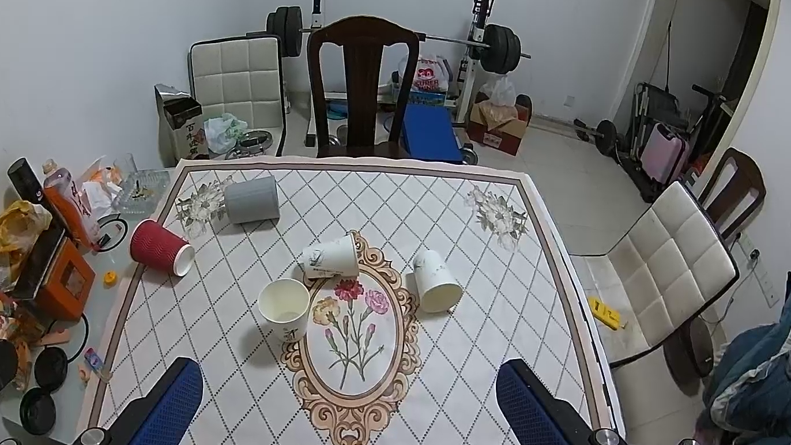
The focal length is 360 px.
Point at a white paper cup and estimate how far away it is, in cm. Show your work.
Pixel: (439, 290)
Edges: (430, 250), (444, 311)
Span in the image = sqrt((444 - 430)**2 + (311 - 250)**2) = 63 px
Physical span ~ 10.5 cm
Distance = focal length * physical span / span in the image = 360 * 10.5 / 63 = 60.0 cm
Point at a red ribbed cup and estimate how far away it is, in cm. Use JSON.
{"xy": [157, 249], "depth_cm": 57.0}
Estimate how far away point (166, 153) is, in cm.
120.3
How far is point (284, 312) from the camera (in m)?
0.513
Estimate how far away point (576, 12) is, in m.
1.735
